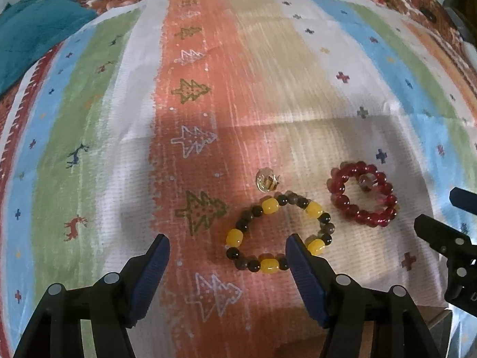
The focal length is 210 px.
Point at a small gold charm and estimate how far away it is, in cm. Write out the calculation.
Position in the image: (266, 179)
Edge pixels: (257, 172), (276, 188)
Span in pixels = √((276 - 257)² + (188 - 172)²) = 25 px
Physical span ≈ 2.1 cm
Depth = focal length · physical span / span in pixels = 210 · 2.1 / 25 = 17.6 cm
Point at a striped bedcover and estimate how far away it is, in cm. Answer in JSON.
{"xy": [144, 127], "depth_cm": 19.8}
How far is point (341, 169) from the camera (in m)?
0.177
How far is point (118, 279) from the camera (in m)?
0.072
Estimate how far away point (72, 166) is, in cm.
19.2
